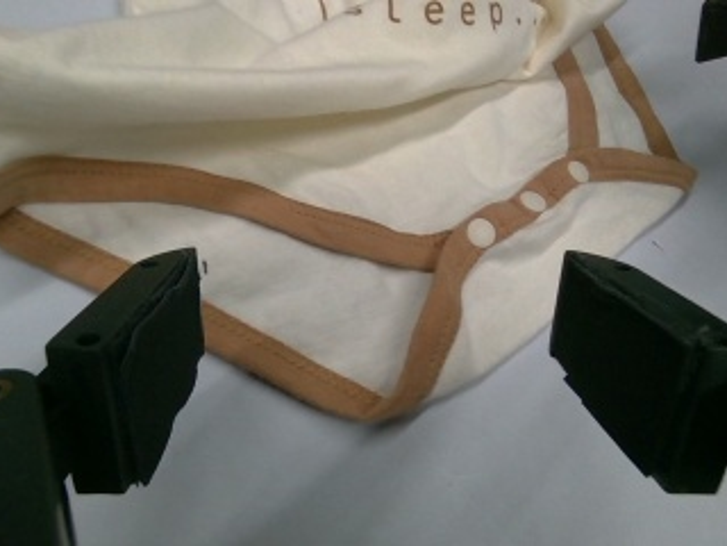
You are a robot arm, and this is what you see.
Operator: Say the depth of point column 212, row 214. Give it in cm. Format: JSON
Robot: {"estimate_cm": 13.9}
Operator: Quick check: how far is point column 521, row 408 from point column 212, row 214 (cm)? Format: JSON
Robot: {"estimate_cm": 10.0}
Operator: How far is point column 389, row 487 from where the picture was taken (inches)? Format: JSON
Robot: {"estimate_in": 4.4}
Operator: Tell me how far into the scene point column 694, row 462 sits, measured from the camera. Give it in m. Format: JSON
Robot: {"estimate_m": 0.068}
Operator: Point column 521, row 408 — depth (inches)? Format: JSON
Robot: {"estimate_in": 5.2}
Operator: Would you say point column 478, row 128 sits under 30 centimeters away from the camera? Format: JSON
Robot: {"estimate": true}
